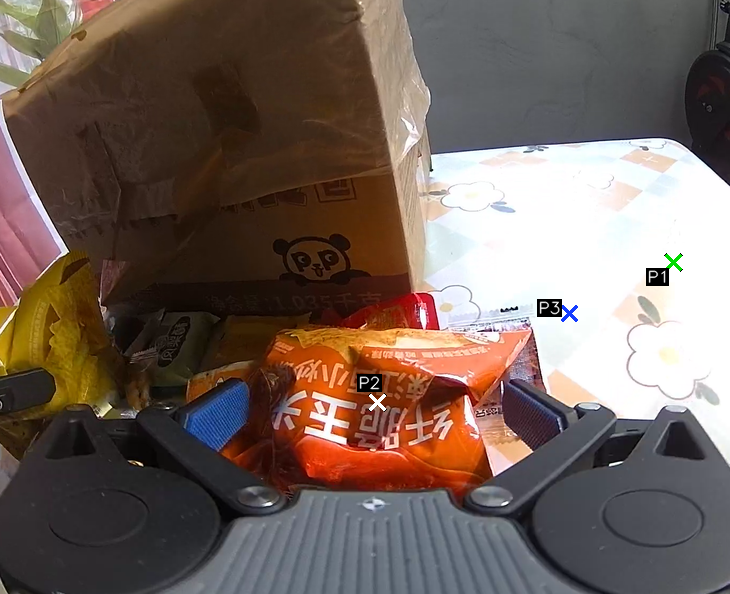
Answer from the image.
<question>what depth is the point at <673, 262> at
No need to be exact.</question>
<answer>22 cm</answer>
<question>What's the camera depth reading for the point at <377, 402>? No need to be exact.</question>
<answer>12 cm</answer>
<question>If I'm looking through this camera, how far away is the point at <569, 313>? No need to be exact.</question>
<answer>22 cm</answer>
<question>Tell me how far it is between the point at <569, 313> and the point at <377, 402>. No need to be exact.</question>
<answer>15 cm</answer>
